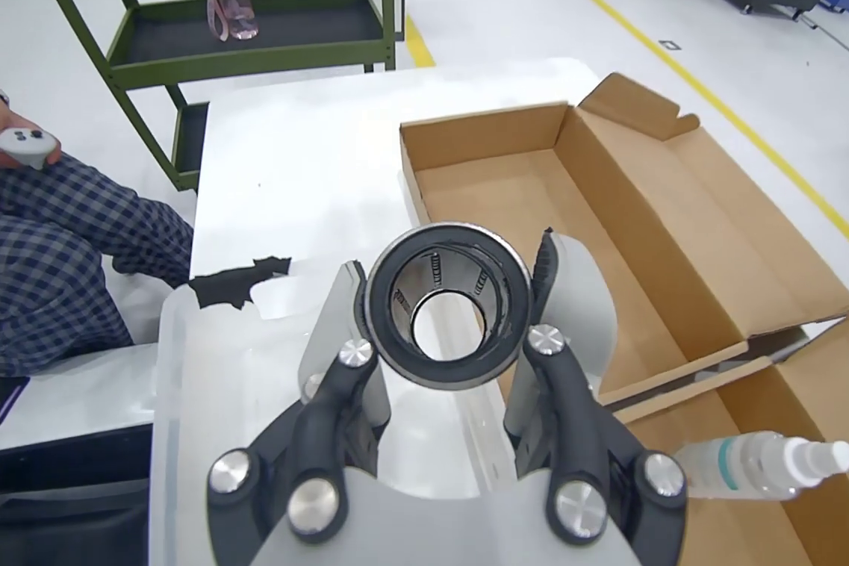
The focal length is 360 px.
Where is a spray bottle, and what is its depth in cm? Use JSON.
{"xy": [760, 461], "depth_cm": 19.3}
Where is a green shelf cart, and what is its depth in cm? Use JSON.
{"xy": [287, 57], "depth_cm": 83.0}
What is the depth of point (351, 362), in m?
0.087
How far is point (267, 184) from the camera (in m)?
0.420
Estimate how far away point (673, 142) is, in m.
0.520
